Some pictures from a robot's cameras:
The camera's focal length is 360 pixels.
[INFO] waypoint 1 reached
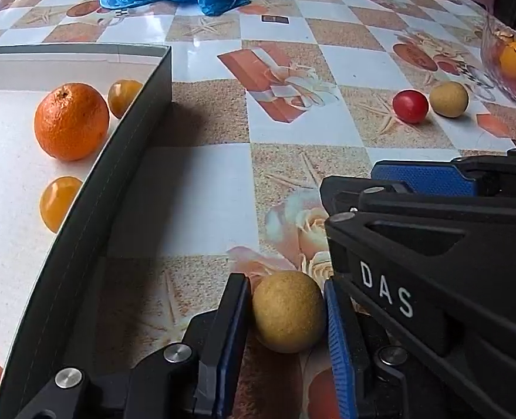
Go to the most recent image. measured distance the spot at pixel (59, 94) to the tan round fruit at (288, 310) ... 14.0 cm
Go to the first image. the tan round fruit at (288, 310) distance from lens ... 10.6 cm
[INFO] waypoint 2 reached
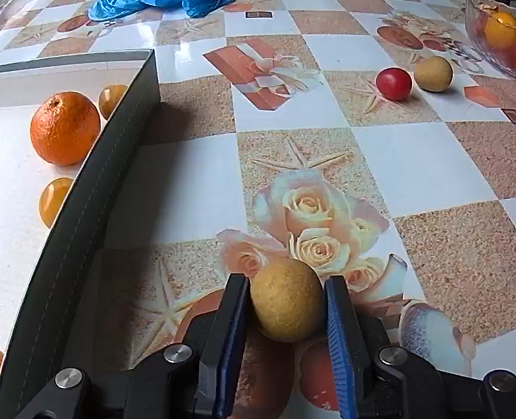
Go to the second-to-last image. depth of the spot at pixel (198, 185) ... 16.5 cm
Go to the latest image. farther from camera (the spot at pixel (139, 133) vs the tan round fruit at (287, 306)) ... the spot at pixel (139, 133)
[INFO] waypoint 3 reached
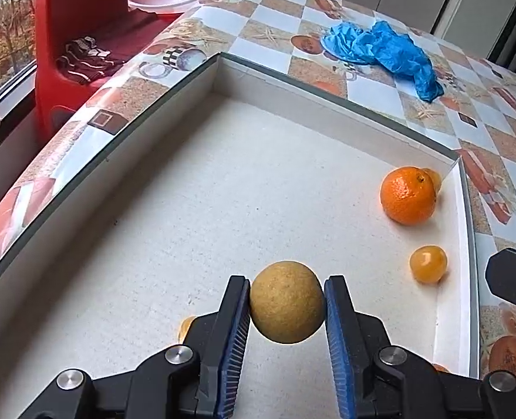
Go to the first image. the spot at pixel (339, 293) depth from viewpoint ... 10.8 cm
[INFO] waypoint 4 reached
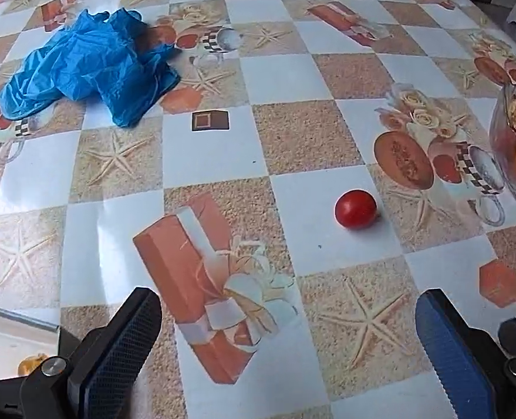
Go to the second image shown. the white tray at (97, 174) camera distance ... 13.8 cm
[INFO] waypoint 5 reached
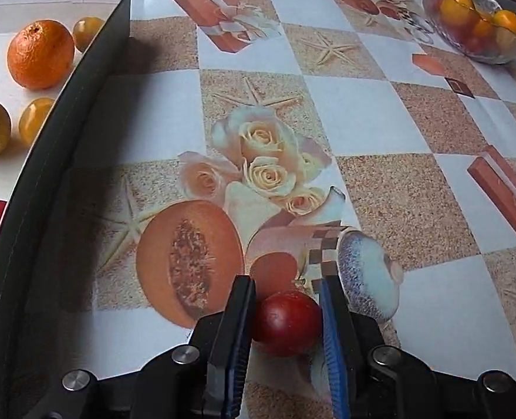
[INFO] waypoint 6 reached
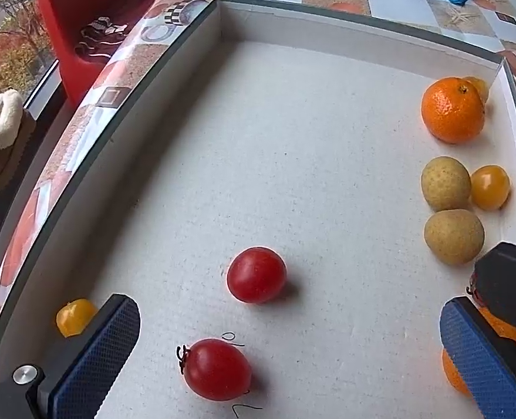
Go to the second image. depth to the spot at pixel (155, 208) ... 15.8 cm
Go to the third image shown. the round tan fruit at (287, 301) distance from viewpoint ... 10.6 cm
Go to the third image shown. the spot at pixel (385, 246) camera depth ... 21.5 cm
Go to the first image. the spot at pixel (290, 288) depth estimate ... 10.9 cm
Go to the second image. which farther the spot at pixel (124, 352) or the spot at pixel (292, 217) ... the spot at pixel (292, 217)
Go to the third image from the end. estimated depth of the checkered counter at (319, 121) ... 24.7 cm
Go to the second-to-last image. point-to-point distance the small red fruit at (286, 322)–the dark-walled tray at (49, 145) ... 10.9 cm
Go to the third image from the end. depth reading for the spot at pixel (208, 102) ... 25.4 cm
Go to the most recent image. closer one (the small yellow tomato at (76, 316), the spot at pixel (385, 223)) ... the small yellow tomato at (76, 316)
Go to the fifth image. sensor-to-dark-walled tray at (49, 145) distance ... 12.3 cm
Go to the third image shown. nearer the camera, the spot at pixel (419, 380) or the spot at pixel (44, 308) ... the spot at pixel (419, 380)
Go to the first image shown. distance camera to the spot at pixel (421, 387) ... 6.6 cm
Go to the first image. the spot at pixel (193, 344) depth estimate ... 9.0 cm
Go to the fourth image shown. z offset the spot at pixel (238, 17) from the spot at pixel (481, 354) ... 25.9 cm
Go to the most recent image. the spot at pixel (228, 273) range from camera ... 14.2 cm
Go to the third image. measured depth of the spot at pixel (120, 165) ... 19.4 cm
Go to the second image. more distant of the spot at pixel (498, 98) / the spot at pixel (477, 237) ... the spot at pixel (498, 98)
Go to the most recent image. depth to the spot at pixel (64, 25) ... 65.6 cm
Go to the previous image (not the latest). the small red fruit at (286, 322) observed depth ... 11.0 cm
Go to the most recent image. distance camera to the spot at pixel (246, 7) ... 22.8 cm
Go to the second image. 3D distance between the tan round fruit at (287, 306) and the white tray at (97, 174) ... 9.2 cm
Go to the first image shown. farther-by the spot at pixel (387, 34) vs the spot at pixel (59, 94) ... 16.6 cm
